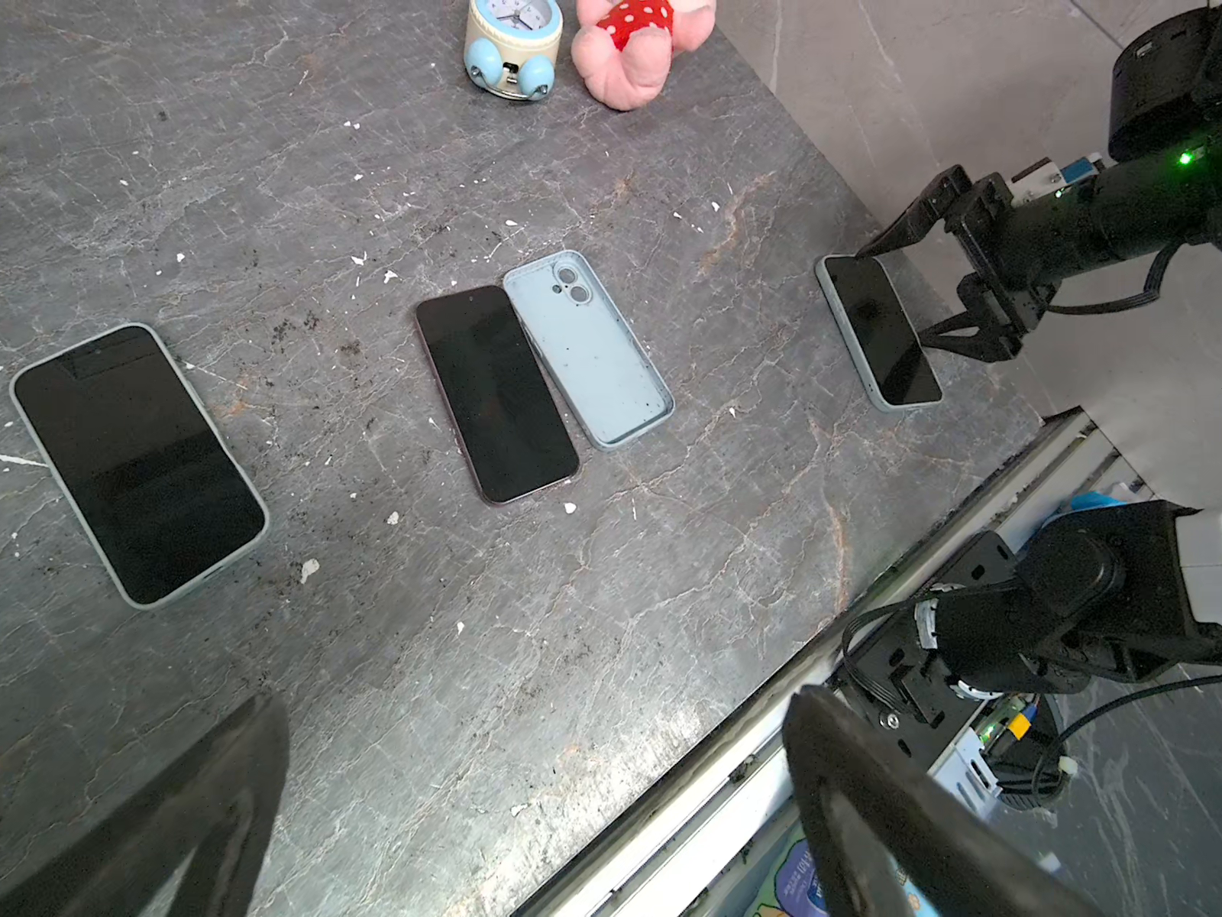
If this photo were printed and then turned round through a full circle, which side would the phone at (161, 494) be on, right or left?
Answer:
Left
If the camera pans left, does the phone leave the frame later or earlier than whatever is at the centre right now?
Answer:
Later
